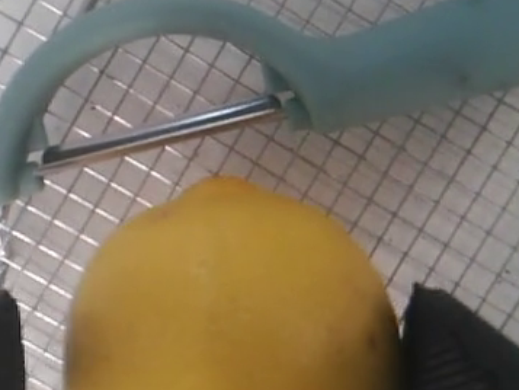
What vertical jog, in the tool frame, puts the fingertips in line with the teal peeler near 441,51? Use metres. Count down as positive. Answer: -0.043
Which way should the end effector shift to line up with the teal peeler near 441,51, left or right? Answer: right
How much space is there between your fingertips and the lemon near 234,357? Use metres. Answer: 0.020
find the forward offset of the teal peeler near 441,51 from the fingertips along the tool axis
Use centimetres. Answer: 2.8
